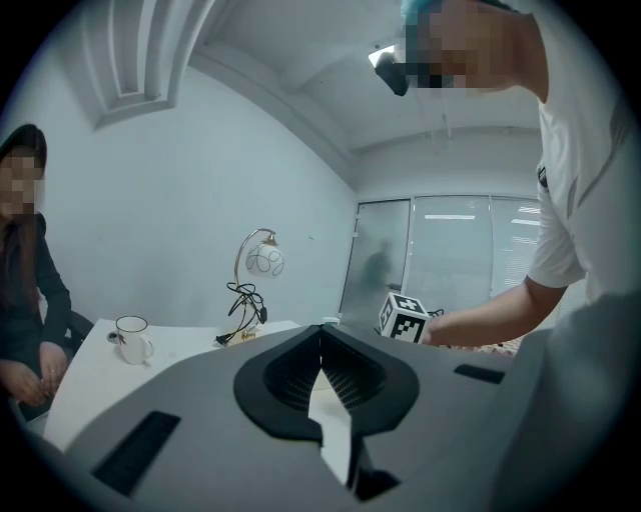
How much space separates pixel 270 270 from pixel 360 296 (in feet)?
6.711

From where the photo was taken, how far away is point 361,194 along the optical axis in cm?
257.6

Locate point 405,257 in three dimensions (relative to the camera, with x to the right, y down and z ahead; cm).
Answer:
(117.6, 5.1, 194.5)

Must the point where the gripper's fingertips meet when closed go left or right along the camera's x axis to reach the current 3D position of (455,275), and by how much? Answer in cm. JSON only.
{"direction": "right", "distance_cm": 165.3}

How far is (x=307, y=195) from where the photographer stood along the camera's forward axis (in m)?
1.751

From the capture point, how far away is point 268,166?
1335 millimetres

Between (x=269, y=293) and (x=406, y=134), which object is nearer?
(x=269, y=293)

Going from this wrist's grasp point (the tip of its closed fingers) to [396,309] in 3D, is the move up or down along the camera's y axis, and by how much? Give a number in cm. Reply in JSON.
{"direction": "down", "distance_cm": 3.5}

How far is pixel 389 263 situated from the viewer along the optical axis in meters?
2.080

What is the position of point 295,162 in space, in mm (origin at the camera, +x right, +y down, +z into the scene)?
(-280, -1050, 1570)

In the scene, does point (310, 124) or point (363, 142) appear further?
point (363, 142)

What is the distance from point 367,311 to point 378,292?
1.114 feet

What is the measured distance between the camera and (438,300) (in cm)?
157.4

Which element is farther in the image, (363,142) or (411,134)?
(363,142)

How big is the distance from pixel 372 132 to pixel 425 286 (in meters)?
2.596

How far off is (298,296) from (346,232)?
1.259 m

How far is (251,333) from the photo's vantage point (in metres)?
0.489

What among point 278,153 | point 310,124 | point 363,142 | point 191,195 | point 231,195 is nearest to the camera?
point 191,195

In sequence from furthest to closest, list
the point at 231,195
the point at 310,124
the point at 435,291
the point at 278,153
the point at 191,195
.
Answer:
the point at 310,124
the point at 435,291
the point at 278,153
the point at 231,195
the point at 191,195

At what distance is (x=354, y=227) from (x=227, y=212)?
1973 millimetres

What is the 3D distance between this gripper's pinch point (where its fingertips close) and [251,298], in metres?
0.425

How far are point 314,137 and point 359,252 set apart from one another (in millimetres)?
1958

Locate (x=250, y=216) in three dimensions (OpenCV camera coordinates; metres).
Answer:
(-0.625, -0.337, 1.273)

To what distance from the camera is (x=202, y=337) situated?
0.389m

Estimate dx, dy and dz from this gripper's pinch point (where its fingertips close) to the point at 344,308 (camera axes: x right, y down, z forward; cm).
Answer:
(37.9, 84.6, 227.6)

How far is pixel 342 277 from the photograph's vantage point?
2410 millimetres

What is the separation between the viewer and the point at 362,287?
227.2 cm
